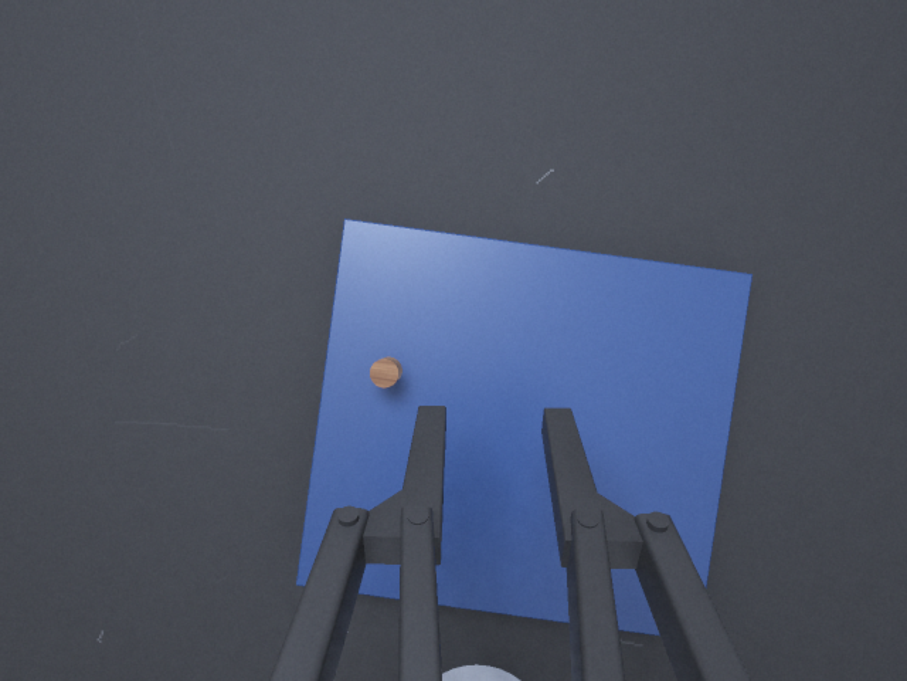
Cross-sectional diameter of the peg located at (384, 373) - 10 mm
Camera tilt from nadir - 1°
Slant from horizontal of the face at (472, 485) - 0°
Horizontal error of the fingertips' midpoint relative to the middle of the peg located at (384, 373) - 36 mm
